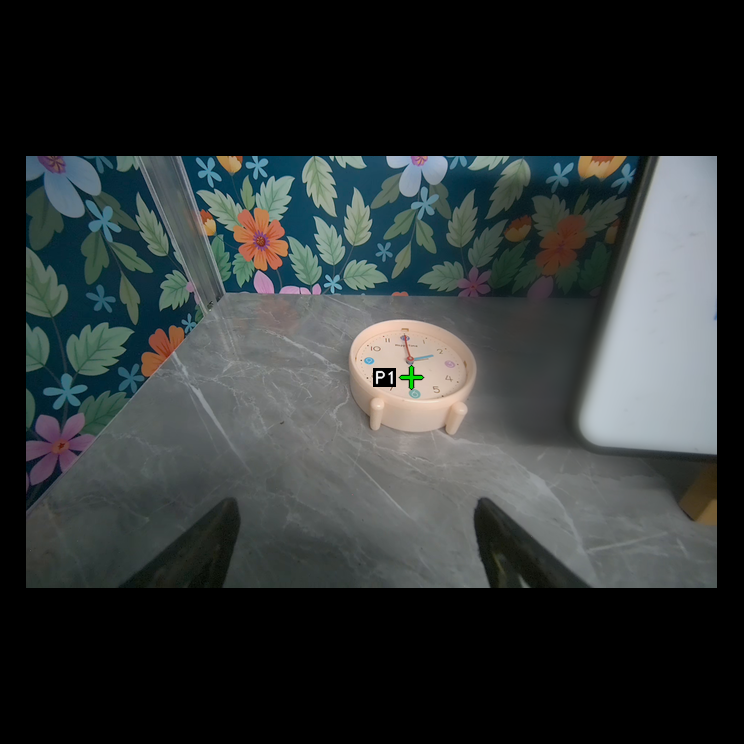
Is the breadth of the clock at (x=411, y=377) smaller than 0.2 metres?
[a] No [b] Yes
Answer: b
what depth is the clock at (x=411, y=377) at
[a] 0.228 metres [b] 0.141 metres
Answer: a
